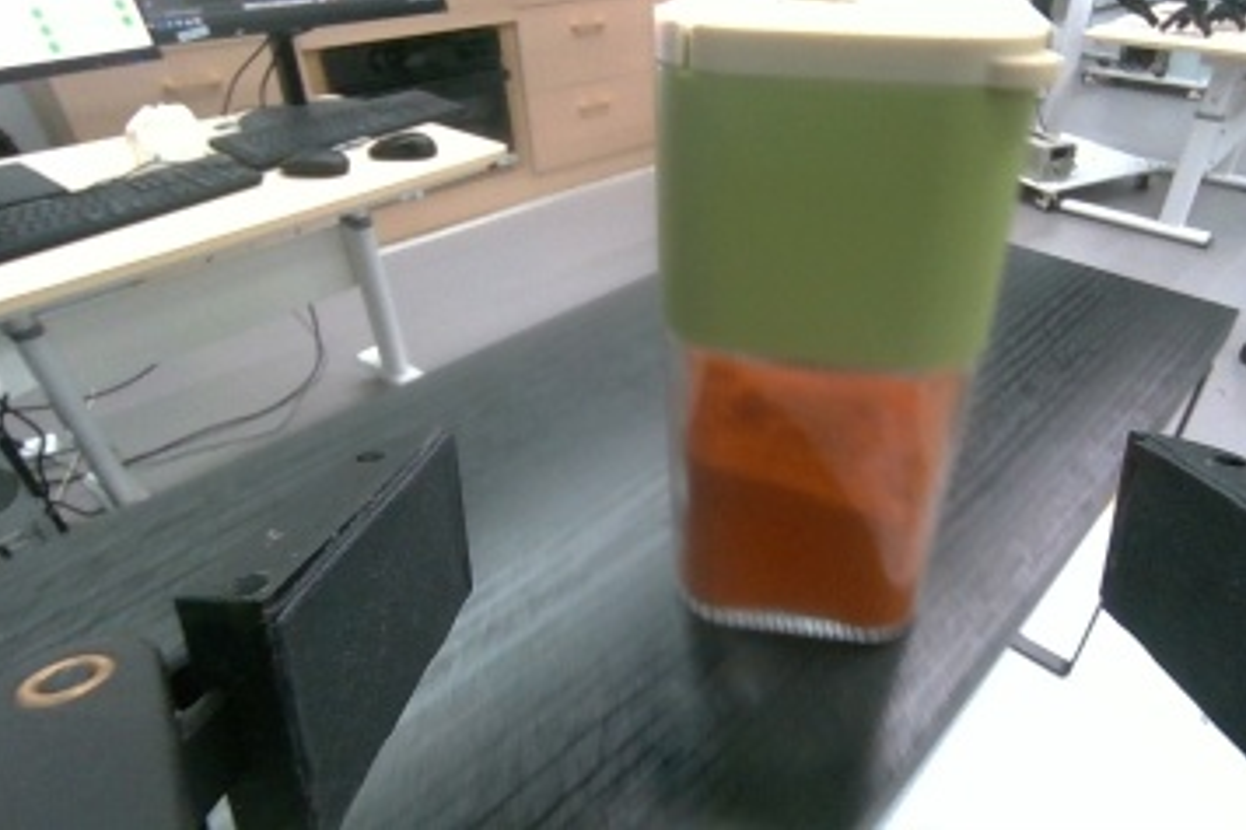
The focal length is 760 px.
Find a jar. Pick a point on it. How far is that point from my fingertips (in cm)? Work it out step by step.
Where the fingertips would meet: at (772, 460), depth ≈ 11.4 cm
Jar: at (841, 306), depth ≈ 12.4 cm
Ahead = object depth - fingertip depth = 12.4 - 11.4 = 1.0 cm
Right of the fingertips ≈ 1.2 cm
Down from the fingertips ≈ -2.4 cm
Distance = √(ahead² + right² + down²) = √(1.0² + 1.2² + (-2.4)²) = 2.9 cm
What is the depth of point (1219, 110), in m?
2.338
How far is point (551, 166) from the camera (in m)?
2.798
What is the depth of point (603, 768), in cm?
14.7
